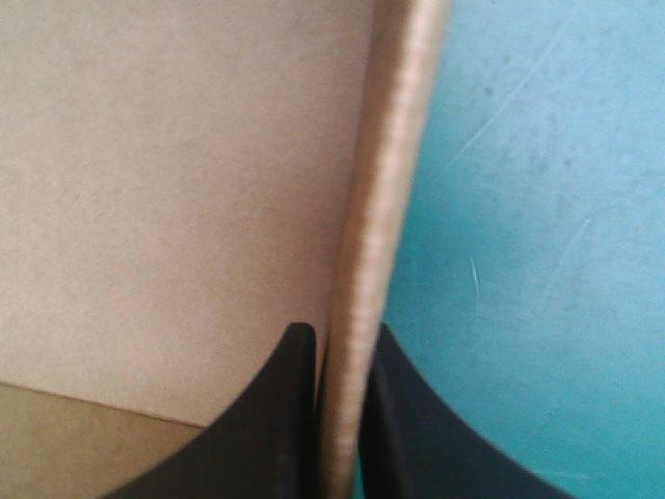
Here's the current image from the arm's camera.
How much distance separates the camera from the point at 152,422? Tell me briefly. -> The range from the camera to the point at 152,422 is 7.2 in.
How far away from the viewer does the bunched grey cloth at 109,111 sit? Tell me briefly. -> I don't see the bunched grey cloth anywhere in the frame.
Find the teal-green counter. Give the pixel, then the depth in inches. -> 540,208, 6.0 in
